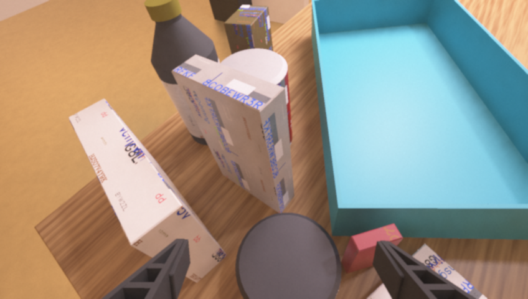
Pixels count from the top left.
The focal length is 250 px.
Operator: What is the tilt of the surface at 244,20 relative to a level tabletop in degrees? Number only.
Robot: 0
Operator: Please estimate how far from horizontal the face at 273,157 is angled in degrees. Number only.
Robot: 90
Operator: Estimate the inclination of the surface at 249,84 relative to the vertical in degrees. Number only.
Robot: 90
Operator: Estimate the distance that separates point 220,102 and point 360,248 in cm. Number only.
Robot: 13.7
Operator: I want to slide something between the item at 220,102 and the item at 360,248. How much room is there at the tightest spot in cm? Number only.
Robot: 7.1
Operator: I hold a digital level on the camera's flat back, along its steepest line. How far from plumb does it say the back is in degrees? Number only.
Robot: 51
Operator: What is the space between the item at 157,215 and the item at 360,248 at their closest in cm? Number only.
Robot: 10.7
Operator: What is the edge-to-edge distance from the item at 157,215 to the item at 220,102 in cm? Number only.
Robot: 5.1
